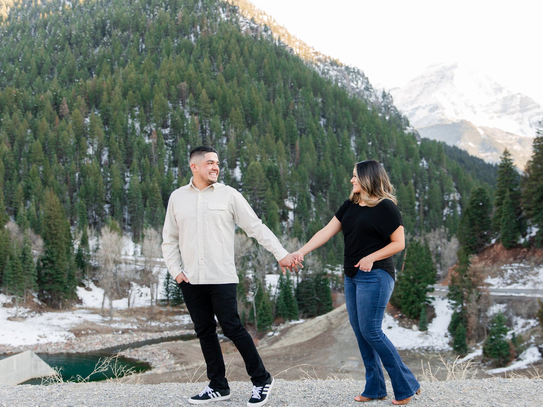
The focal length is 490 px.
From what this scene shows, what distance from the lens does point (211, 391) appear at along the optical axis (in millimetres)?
4768

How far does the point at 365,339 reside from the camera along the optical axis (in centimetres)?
455

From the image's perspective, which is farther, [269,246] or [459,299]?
[459,299]

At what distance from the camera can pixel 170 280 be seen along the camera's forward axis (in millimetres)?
52991

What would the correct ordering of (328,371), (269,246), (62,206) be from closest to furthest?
(269,246)
(328,371)
(62,206)

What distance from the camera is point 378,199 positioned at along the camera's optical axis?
4.44 metres

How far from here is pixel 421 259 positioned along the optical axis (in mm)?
40432

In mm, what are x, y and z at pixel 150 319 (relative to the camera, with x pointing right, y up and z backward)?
(-11645, -11259, -47405)

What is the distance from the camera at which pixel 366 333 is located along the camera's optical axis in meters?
4.42

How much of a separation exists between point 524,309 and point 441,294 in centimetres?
865

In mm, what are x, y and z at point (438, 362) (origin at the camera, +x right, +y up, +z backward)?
(10281, -9796, -29483)

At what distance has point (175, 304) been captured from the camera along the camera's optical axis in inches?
2034

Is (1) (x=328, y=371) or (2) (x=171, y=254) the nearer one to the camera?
(2) (x=171, y=254)

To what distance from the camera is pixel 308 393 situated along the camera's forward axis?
5.01m

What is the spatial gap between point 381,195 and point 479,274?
33319 millimetres

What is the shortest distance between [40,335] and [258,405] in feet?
134

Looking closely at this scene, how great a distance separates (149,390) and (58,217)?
195 ft

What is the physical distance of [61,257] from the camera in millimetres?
51670

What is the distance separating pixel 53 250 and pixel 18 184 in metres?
34.4

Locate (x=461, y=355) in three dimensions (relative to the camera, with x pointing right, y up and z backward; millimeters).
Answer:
(12524, -10019, -31492)

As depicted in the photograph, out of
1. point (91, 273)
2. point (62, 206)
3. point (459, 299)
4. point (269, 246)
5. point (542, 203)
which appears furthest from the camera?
point (62, 206)

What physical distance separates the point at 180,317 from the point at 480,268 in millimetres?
28673

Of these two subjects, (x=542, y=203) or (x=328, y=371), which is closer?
(x=328, y=371)
